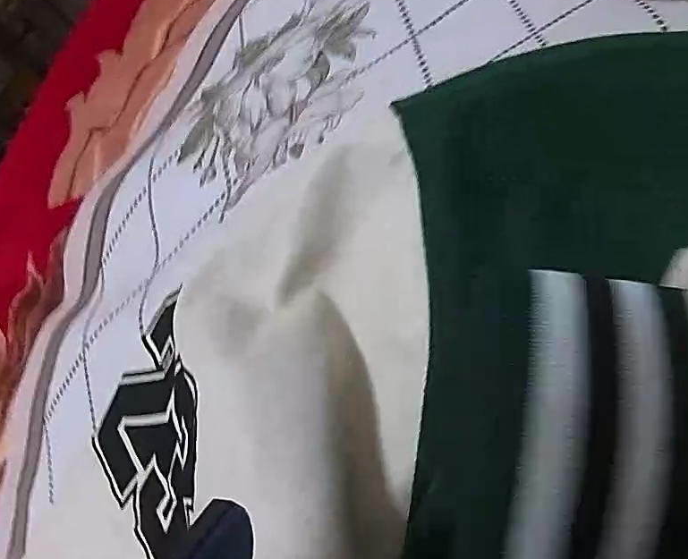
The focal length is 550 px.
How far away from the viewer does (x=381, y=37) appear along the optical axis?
0.299 m

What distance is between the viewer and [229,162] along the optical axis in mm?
315

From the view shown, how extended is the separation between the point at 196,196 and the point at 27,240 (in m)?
0.212

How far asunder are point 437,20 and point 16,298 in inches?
14.55

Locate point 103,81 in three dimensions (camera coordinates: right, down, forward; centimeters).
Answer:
(-23.6, -18.8, 46.1)

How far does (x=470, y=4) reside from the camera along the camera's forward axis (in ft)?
0.921

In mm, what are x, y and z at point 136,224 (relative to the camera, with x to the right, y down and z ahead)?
(-138, -38, 341)

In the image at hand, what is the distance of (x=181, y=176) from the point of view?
13.20 inches

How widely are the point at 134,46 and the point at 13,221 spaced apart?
19.1 cm

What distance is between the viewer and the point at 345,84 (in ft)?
0.967

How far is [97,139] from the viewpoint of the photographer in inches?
16.46

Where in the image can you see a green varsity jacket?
(649, 156)

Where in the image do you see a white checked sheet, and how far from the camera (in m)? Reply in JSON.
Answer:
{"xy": [327, 32], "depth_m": 0.325}

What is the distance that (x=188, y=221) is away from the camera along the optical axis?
31.3 cm

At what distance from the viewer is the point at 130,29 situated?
1.592 feet

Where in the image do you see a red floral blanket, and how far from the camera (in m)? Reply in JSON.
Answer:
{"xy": [51, 165], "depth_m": 0.446}

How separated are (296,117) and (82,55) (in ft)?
1.241
